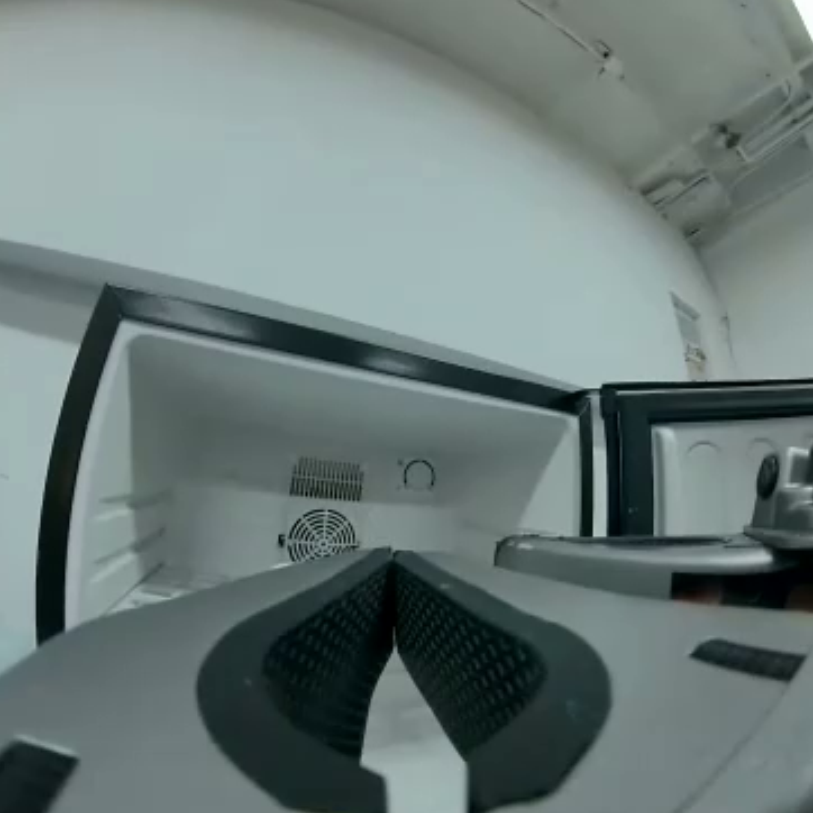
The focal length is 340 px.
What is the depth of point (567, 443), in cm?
29.0
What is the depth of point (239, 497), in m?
0.345
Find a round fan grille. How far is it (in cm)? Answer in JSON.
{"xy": [317, 535], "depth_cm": 35.7}
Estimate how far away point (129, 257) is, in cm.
55.7
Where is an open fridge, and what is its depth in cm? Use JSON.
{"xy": [205, 430], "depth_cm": 34.6}
